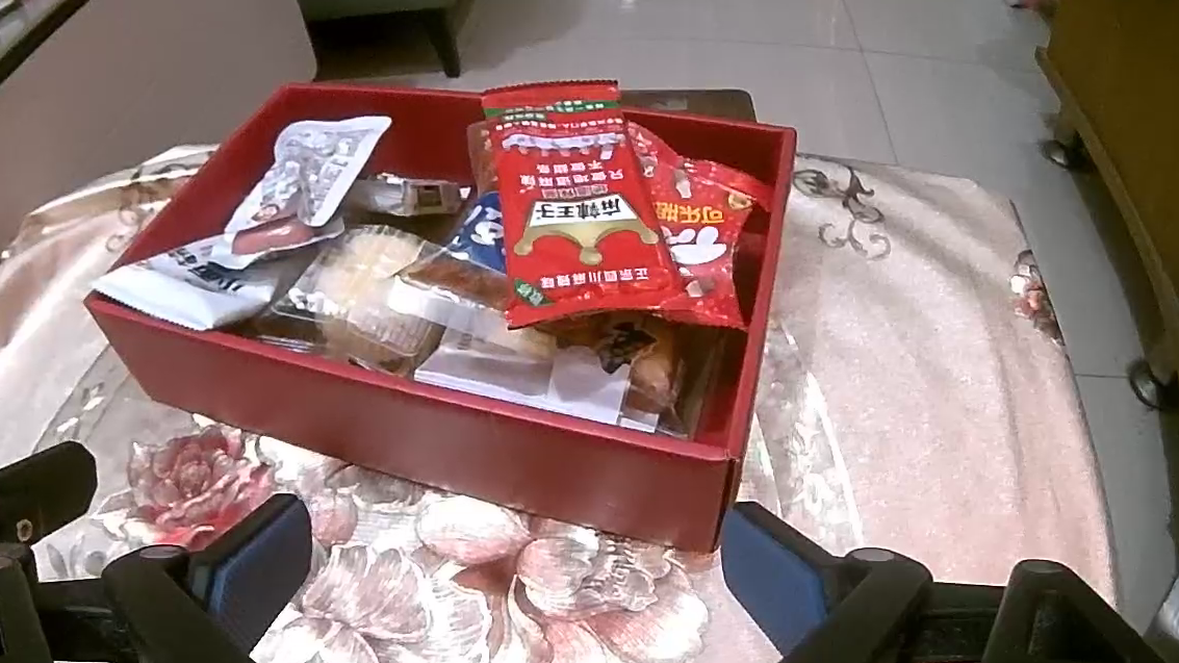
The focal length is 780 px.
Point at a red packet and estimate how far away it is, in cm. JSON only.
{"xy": [583, 233], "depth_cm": 26.8}
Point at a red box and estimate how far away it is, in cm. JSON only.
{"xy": [623, 482], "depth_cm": 24.9}
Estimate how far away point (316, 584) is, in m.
0.282
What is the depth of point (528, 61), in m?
1.032
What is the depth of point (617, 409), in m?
0.272
